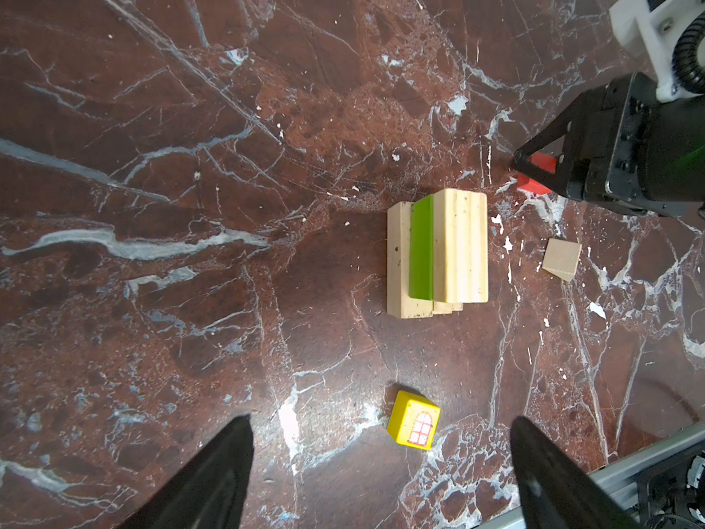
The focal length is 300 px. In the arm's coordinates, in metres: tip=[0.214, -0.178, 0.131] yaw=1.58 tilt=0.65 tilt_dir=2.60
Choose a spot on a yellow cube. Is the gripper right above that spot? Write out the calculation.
Yellow cube: at (414, 419)
Where the gripper would land: (314, 356)
Error right in the picture ≈ 0.068 m
Error up in the picture ≈ -0.042 m
Picture right, in the arm's axes = (cos(yaw), sin(yaw)) = (cos(1.58), sin(1.58)) = (-0.009, 1.000)
Picture up, in the arm's axes = (-sin(yaw), cos(yaw)) = (-1.000, -0.009)
Move = error right × picture right + error up × picture up = 0.068 × (-0.009, 1.000) + (-0.042) × (-1.000, -0.009) = (0.041, 0.068) m
Target = tip + move = (0.214, -0.178) + (0.041, 0.068) = (0.255, -0.110) m
Length of the move = √(0.041² + 0.068²) = 0.079 m
Lined up (within 0.02 m)? 0.079 ≥ 0.02, so no
